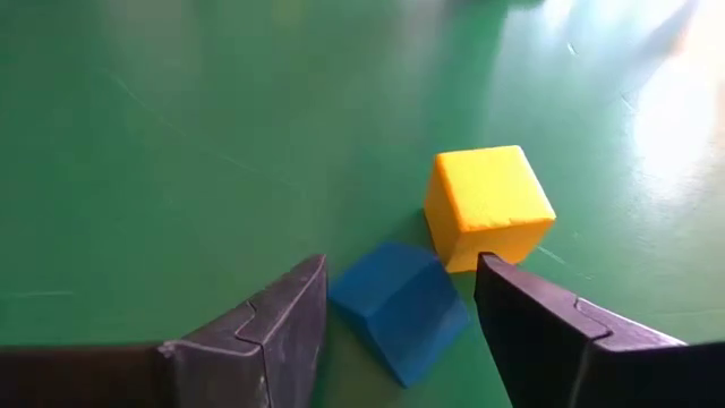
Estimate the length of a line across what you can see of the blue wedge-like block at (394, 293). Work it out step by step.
Physical span ≈ 3.7 cm
Edge pixels: (363, 257), (443, 350)
Apparent span = √((443 - 363)² + (350 - 257)²) = 123 px
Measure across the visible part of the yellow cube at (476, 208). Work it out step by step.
Physical span ≈ 3.9 cm
Edge pixels: (426, 218), (545, 195)
Apparent span = √((545 - 426)² + (218 - 195)²) = 121 px
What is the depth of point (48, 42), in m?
0.20
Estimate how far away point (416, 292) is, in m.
0.10
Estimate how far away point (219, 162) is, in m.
0.15
